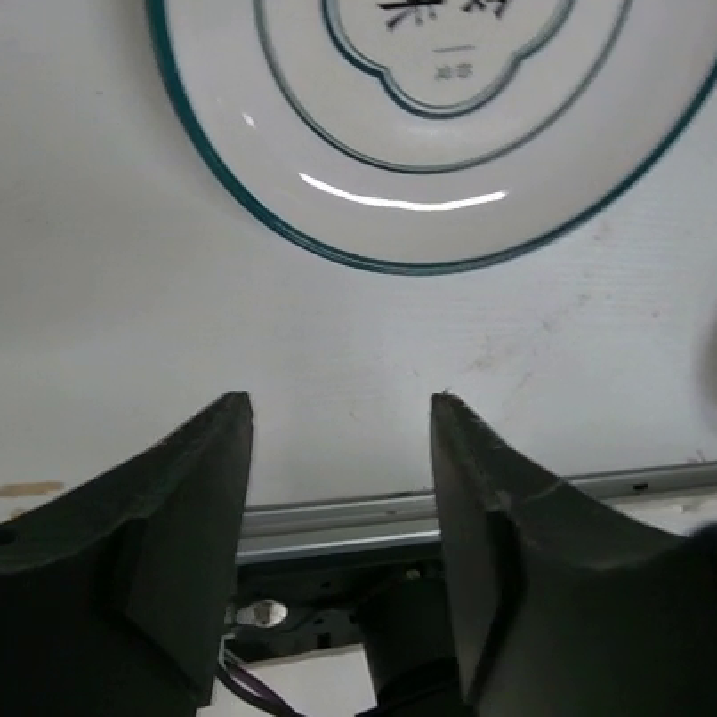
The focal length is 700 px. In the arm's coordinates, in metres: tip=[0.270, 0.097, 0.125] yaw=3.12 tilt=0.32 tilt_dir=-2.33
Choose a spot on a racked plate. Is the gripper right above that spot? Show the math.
Racked plate: at (424, 80)
Going straight down, the gripper lands at: (281, 207)
Offset right in the image ≈ 0.049 m
Offset up in the image ≈ 0.033 m
Image right, in the arm's axes = (cos(yaw), sin(yaw)) = (cos(3.12), sin(3.12)) = (-1.000, 0.022)
Image up, in the arm's axes = (-sin(yaw), cos(yaw)) = (-0.022, -1.000)
Move = offset right × image right + offset up × image up = 0.049 × (-1.000, 0.022) + 0.033 × (-0.022, -1.000) = (-0.050, -0.032) m
Goal = tip + move = (0.270, 0.097) + (-0.050, -0.032) = (0.220, 0.065) m
Distance to move = √((-0.050)² + (-0.032)²) = 0.059 m
Lined up (within 0.02 m)? 0.059 ≥ 0.02, so no
